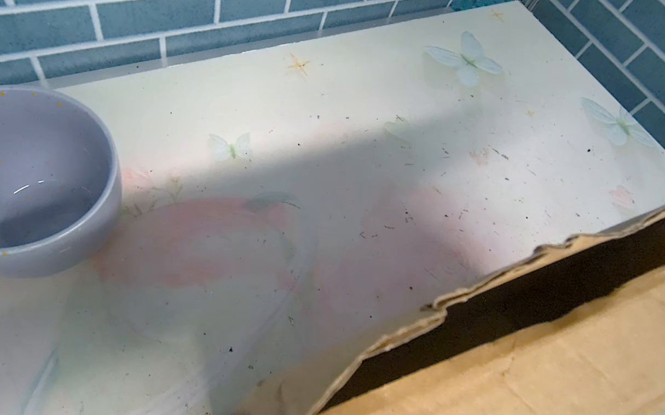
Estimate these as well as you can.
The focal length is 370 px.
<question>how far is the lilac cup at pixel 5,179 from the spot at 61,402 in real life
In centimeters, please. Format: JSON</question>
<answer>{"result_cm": 16.2}</answer>
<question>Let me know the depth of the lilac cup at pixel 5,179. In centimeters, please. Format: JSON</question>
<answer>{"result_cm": 25.4}</answer>
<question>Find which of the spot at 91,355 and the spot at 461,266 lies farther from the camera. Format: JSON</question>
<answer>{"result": "spot at 461,266"}</answer>
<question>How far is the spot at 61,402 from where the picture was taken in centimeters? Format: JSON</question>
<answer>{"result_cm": 21.4}</answer>
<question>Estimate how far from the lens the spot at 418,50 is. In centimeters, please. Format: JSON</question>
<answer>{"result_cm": 54.1}</answer>
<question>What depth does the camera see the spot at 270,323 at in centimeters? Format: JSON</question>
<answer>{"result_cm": 28.6}</answer>
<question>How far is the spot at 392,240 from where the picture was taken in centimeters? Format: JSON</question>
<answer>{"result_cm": 36.6}</answer>
